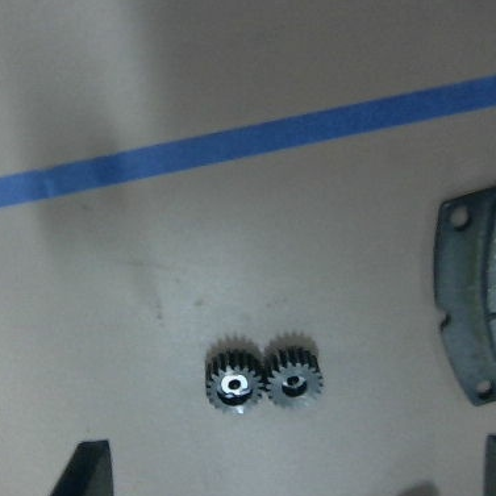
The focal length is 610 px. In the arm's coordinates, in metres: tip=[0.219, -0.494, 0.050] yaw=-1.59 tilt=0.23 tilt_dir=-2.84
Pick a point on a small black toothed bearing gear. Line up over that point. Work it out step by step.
Small black toothed bearing gear: pixel (233, 371)
Going straight down, the gripper lands at: (266, 327)
Error right in the picture ≈ -0.013 m
Error up in the picture ≈ -0.013 m
Picture right, in the arm's axes = (cos(yaw), sin(yaw)) = (cos(-1.59), sin(-1.59)) = (-0.019, -1.000)
Picture up, in the arm's axes = (-sin(yaw), cos(yaw)) = (1.000, -0.019)
Move = error right · picture right + error up · picture up = -0.013 · (-0.019, -1.000) + (-0.013) · (1.000, -0.019) = (-0.013, 0.013) m
Goal = tip + move = (0.219, -0.494) + (-0.013, 0.013) = (0.206, -0.481) m
Length of the move = √((-0.013)² + 0.013²) = 0.018 m
Lined up before the move (within 0.02 m)? 0.018 < 0.02, so yes
